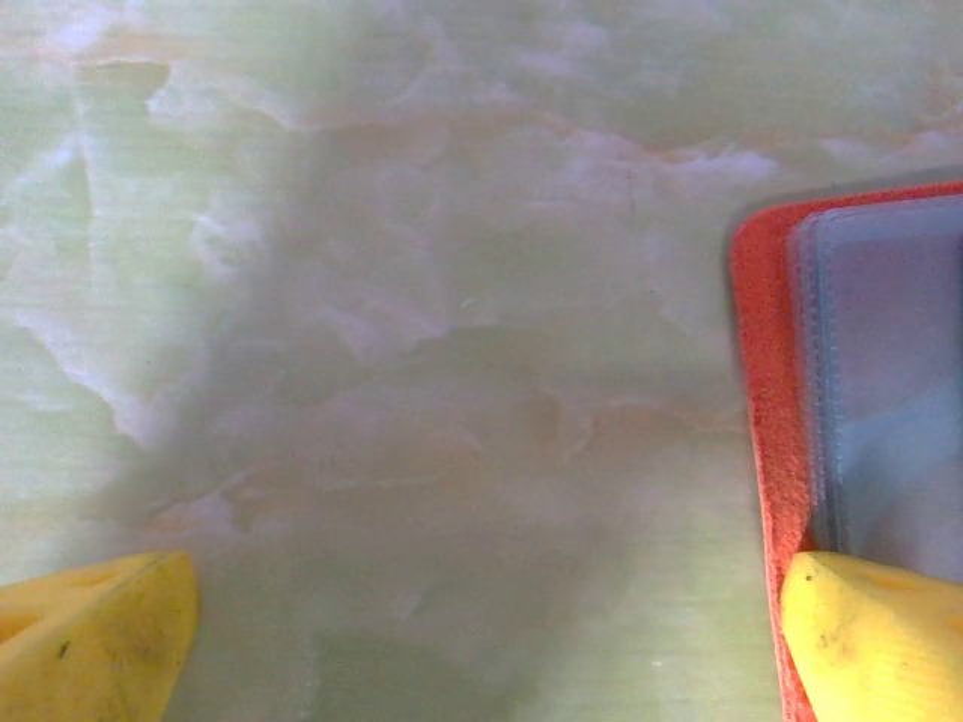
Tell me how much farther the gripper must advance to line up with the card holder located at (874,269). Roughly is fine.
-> 21 mm
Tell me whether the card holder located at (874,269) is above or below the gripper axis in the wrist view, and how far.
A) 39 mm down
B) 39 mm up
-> B
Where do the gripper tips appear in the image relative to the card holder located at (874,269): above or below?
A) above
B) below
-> B
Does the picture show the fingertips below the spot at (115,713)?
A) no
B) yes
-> A
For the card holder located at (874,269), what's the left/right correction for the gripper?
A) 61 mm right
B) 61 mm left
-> A
